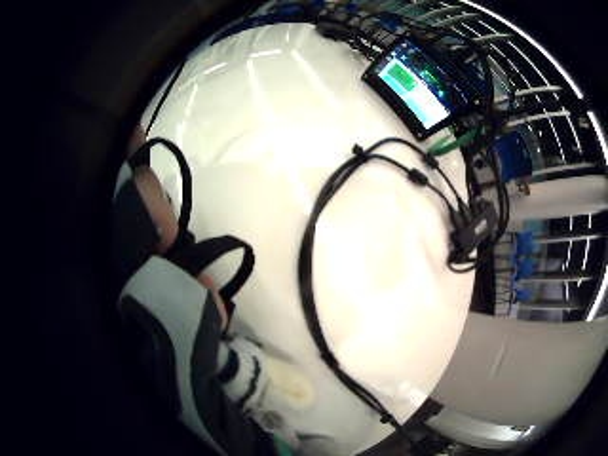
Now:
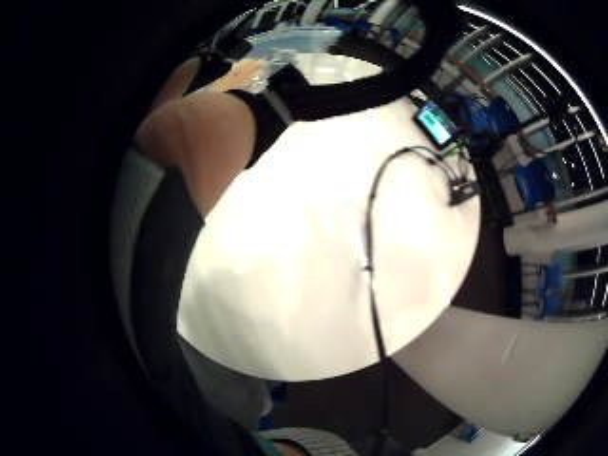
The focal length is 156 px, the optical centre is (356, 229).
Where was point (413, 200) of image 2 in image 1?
[370, 327]
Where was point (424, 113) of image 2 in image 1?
[390, 64]
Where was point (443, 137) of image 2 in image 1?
[431, 117]
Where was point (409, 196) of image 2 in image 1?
[360, 325]
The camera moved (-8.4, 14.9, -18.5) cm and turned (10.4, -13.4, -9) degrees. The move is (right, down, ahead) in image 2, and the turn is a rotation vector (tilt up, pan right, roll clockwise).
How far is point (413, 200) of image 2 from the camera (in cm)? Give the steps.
In image 1: (370, 327)
Lens distortion: too large to triangulate
Depth by eye ≈ 27.0 cm
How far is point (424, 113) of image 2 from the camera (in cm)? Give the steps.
In image 1: (390, 64)
Lens distortion: too large to triangulate
Depth by eye ≈ 30.8 cm
